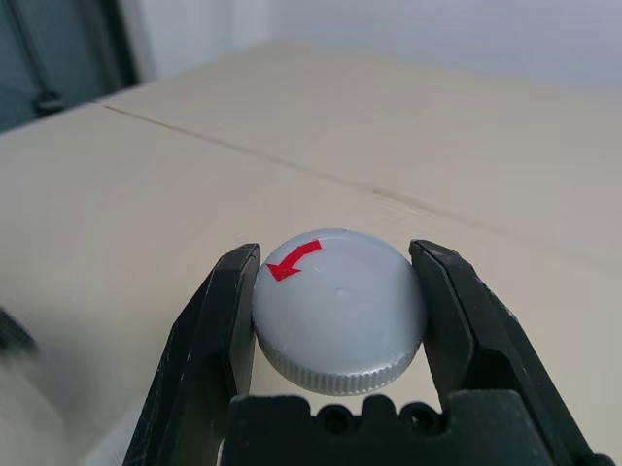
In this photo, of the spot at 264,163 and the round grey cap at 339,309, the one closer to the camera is the round grey cap at 339,309.
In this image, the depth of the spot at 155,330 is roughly 32.6 cm.
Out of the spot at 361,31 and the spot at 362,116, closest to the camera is the spot at 362,116.
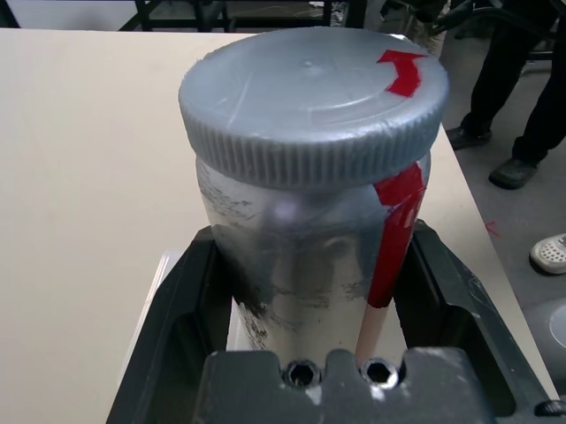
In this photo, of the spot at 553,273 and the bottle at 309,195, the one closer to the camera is the bottle at 309,195.
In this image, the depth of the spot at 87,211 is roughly 31.6 cm.
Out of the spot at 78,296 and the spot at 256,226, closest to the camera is the spot at 256,226.
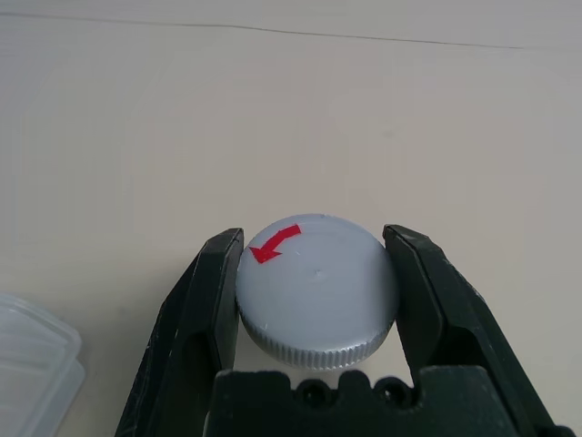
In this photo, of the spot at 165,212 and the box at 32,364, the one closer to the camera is the box at 32,364.
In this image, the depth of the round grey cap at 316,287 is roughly 10.6 cm.
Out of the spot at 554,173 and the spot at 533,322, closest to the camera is the spot at 533,322.
